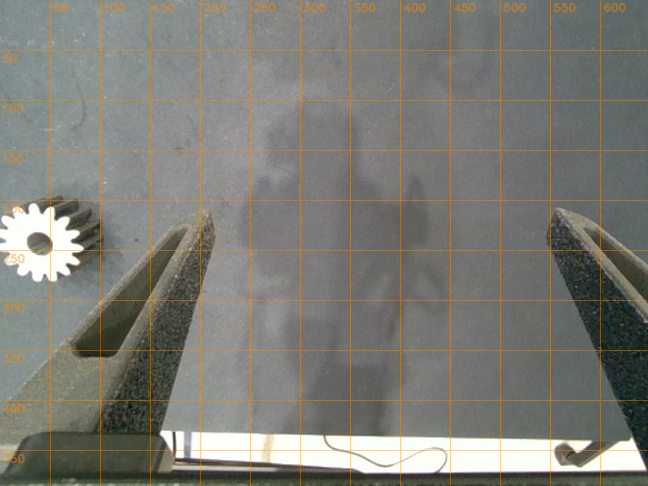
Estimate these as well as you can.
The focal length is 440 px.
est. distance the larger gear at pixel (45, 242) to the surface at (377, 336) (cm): 24.0
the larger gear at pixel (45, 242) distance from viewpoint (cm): 29.0
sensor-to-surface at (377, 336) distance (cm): 34.2
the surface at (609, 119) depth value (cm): 30.3
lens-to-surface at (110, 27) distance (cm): 27.3
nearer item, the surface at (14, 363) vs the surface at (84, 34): surface at (84, 34)
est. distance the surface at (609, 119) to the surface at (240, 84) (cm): 25.9
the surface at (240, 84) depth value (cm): 28.6
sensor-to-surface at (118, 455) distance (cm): 6.2
